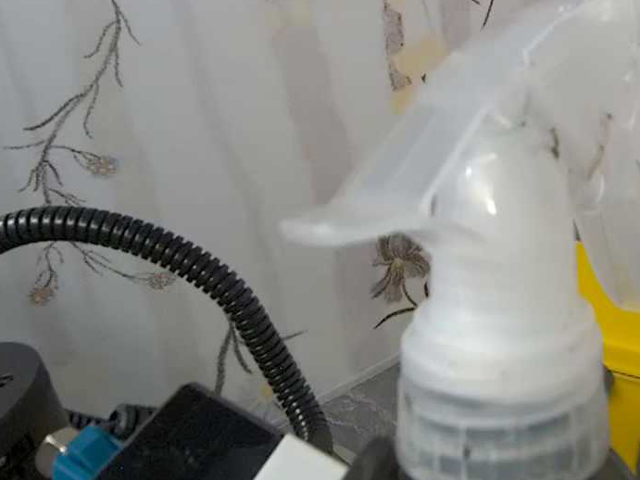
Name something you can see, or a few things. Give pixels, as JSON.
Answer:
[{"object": "nozzle", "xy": [500, 237]}]

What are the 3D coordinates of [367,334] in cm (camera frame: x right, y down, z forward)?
(6.9, 10.8, 85.1)

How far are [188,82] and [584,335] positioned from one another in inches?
25.39

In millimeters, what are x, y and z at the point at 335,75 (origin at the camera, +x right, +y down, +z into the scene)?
(20, -176, 724)

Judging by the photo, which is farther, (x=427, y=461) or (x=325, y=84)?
(x=325, y=84)

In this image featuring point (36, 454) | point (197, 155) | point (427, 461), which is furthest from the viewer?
point (197, 155)

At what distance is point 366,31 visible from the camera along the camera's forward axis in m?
0.717

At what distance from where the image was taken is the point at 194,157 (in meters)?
0.712

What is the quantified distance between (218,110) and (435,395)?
2.120 ft

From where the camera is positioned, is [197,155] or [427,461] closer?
[427,461]

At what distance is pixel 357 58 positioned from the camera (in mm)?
725

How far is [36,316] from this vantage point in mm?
723

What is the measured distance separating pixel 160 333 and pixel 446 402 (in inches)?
27.89

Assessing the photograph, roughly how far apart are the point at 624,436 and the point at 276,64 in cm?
48.9

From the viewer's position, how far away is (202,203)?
730 mm

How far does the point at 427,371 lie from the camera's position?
0.277ft

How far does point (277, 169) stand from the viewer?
74.1 cm

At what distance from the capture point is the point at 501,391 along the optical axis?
0.079m
